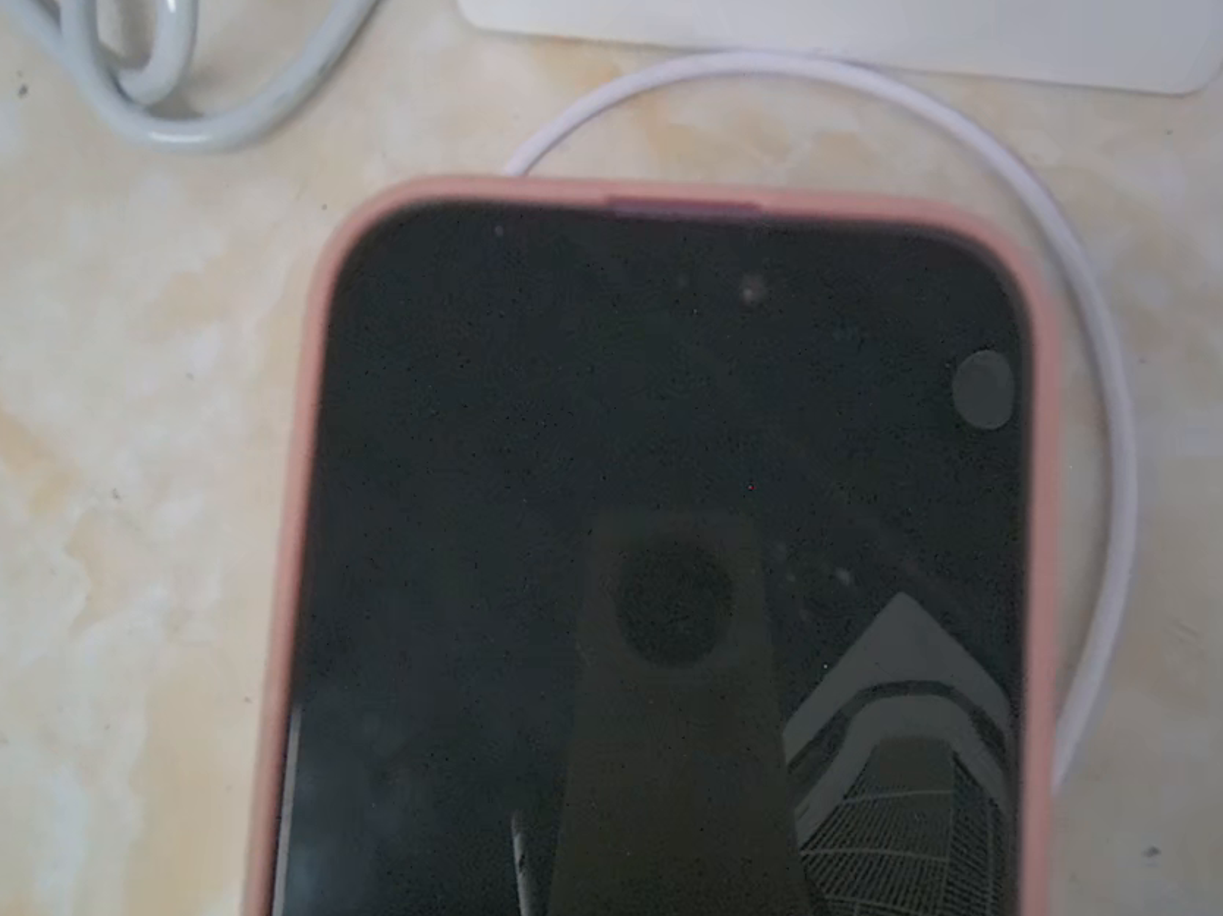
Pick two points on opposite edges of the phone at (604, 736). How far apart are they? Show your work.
True span ≈ 6.9 cm
Opposite edges: (263, 721), (1049, 757)
Apparent span = √((1049 − 263)² + (757 − 721)²) = 787 px
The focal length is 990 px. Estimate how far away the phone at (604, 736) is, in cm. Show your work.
Depth = focal length × true span / apparent span = 990 × 6.9 / 787 = 8.7 cm
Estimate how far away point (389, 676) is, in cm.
8.7
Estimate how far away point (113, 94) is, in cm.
21.5
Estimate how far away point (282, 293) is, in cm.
20.8
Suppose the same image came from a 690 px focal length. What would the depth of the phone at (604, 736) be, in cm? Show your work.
Depth = focal length × true span / apparent span = 690 × 6.9 / 787 = 6.0 cm
